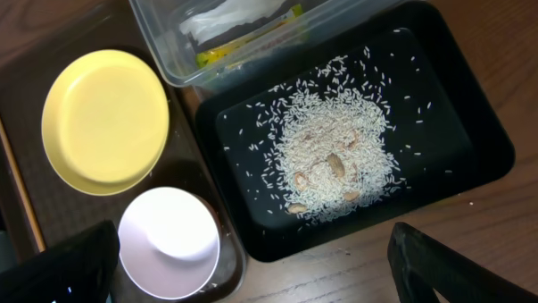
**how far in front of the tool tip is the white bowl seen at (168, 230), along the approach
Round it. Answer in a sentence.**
Depth-wise, along the approach, the white bowl seen at (168, 230) lies in front of the fingers by 21 centimetres.

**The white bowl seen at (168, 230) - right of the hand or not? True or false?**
false

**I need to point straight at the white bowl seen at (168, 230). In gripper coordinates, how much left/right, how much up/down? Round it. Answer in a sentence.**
To line the gripper up with the white bowl seen at (168, 230) in its own frame, it should move 10 centimetres left and 18 centimetres down.

